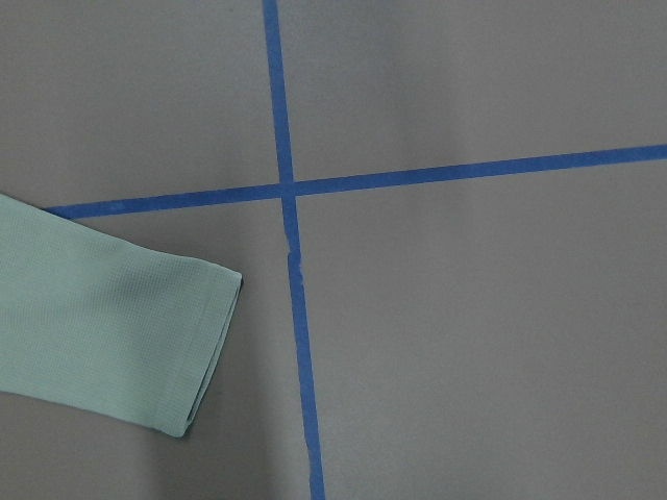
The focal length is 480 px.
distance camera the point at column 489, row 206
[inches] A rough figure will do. Around 13 inches.
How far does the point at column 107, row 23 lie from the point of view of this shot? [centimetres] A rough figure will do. Approximately 34 centimetres.
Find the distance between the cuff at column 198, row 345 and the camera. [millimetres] About 339 millimetres from the camera.
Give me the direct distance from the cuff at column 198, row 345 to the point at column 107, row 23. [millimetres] Approximately 235 millimetres.
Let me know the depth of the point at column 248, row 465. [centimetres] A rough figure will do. 34 centimetres or so.
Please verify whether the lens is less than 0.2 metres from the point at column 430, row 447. no
